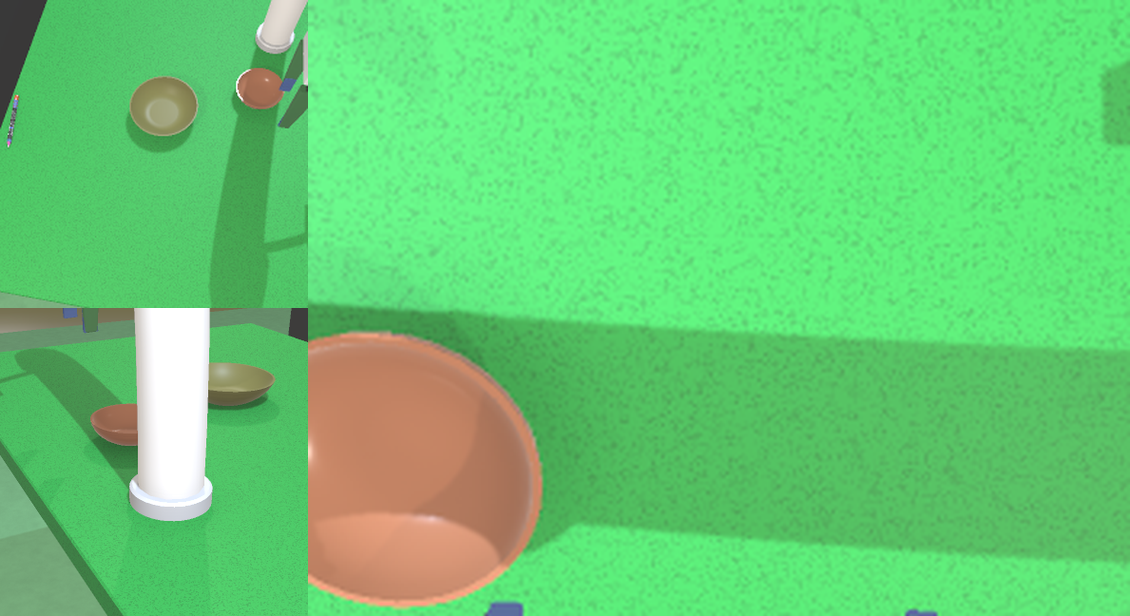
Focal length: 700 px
how far apart the point at column 907, row 191 and the bowl near column 383, row 470
(Unit: mm) Number only. -> 219
i need the depth for the point at column 1028, row 299
(Unit: mm) Number only. -> 259
the point at column 495, row 1 vs the point at column 845, row 309, which is further away -> point at column 845, row 309
If I'm looking through this camera, how far away is the bowl near column 383, row 470? (Unit: mm) Number only. -> 264
Work out how far the point at column 472, row 145 is from the camera's viewpoint. (Unit: mm) Number only. -> 235
Would you say the point at column 907, row 191 sits under 100 mm away from the camera? -> no
What's the distance from my viewpoint to the point at column 832, row 511? (Unit: mm) Number only. -> 282
